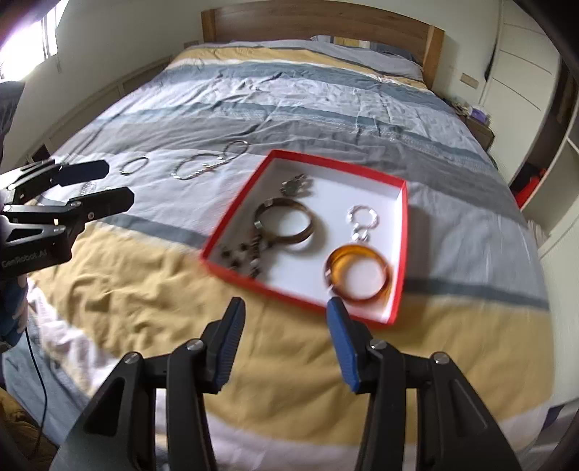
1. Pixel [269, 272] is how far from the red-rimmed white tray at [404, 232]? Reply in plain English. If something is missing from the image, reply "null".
~16.4 cm
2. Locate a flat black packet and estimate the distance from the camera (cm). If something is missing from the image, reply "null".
null
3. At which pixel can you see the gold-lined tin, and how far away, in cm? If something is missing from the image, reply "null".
null
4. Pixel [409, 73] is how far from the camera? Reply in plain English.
Approximately 89.1 cm.
